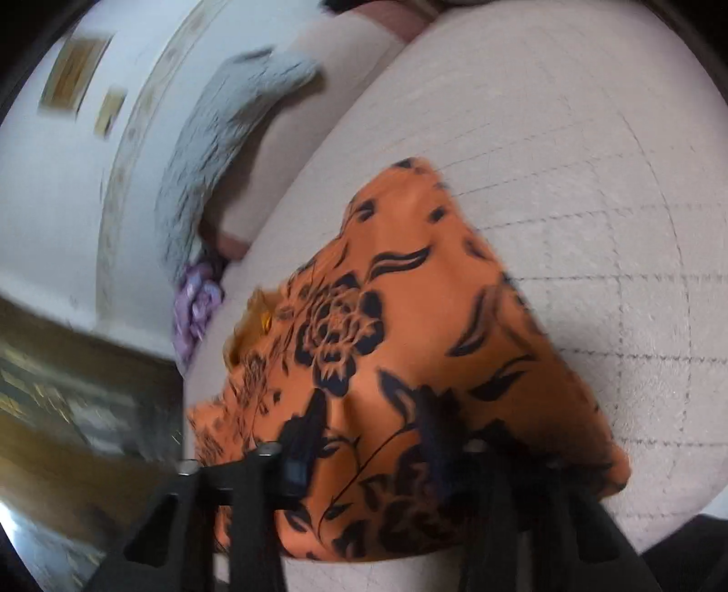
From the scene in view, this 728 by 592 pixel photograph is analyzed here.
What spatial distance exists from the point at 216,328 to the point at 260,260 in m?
0.257

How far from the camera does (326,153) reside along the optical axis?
18.35 inches

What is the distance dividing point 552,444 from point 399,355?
7.6 centimetres

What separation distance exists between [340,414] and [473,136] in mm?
235

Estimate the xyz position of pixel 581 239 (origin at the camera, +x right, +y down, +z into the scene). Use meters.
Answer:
(0.111, -0.042, 0.110)

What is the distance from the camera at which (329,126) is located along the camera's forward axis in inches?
19.59

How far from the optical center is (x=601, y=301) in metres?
0.096

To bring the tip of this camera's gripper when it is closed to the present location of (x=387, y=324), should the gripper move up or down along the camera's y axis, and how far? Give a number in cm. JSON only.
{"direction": "up", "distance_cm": 3.5}

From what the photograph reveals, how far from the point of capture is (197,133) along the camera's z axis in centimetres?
43.2

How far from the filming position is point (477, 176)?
0.176 meters

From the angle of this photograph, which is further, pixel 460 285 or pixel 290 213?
pixel 290 213

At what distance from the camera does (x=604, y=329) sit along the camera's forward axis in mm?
93

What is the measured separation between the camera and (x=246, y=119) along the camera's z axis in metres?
0.423

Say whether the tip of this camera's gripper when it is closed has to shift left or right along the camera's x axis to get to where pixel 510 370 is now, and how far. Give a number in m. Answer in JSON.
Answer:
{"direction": "right", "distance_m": 0.053}

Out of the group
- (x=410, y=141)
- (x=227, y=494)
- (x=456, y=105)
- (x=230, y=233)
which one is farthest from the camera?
(x=230, y=233)

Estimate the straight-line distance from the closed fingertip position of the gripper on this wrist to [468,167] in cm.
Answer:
18.3

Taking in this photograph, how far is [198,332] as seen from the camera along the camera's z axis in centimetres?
68.3

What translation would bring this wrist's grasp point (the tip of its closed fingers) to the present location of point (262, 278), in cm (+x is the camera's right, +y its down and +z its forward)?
(-18.9, -11.0, 33.7)

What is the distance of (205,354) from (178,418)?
2.378 ft

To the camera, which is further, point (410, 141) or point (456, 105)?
point (410, 141)

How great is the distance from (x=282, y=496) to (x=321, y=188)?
427mm

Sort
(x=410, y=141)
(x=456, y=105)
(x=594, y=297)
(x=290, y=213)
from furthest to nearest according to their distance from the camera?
(x=290, y=213)
(x=410, y=141)
(x=456, y=105)
(x=594, y=297)

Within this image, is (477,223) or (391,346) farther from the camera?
(477,223)

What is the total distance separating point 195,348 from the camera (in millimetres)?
780

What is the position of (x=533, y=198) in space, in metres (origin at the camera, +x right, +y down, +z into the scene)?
(0.101, -0.074, 0.137)

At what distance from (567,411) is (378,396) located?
8.1 centimetres

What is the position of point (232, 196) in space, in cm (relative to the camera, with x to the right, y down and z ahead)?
(-32.5, -29.6, 56.0)
